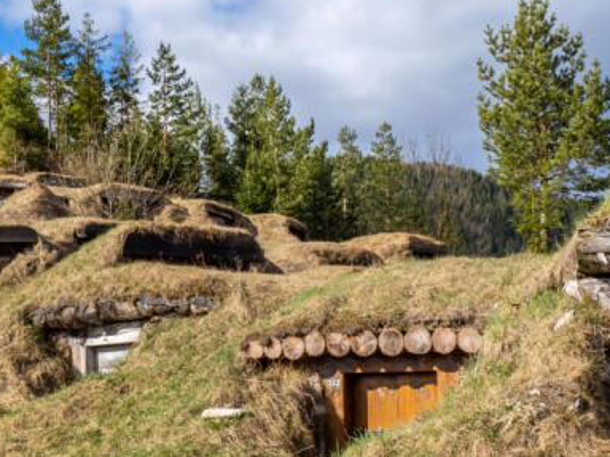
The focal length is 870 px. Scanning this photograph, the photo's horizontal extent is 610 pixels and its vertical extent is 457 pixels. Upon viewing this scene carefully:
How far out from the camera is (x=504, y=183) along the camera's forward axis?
32.5 metres

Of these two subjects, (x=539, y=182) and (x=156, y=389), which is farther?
(x=539, y=182)

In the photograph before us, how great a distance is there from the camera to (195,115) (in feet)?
156

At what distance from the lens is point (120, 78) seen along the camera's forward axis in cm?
5280

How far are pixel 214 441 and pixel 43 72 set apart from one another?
45.7m

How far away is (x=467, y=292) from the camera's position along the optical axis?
41.0ft

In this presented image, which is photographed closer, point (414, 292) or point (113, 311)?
point (414, 292)

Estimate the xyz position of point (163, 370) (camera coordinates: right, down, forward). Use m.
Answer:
(-2.33, 2.32, 13.97)

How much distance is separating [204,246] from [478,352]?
13069 mm

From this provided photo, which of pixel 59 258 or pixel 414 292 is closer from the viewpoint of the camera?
pixel 414 292

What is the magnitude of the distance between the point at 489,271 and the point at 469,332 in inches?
84.7

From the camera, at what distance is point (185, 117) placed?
47506 millimetres

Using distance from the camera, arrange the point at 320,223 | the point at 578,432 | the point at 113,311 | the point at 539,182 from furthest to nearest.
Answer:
1. the point at 320,223
2. the point at 539,182
3. the point at 113,311
4. the point at 578,432

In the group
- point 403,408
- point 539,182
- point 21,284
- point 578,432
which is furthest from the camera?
point 539,182

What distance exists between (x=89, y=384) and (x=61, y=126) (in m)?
40.5

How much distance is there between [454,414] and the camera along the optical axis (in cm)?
926

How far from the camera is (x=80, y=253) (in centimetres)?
2291

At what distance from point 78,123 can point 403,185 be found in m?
19.6

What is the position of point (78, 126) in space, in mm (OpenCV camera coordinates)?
(-13318, -5957, 50944)

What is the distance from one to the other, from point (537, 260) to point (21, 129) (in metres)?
41.0

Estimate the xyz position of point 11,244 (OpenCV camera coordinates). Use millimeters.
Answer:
(-8220, 438, 23890)

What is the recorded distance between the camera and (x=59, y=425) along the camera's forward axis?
12451mm

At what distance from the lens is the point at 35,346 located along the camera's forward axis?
16202mm
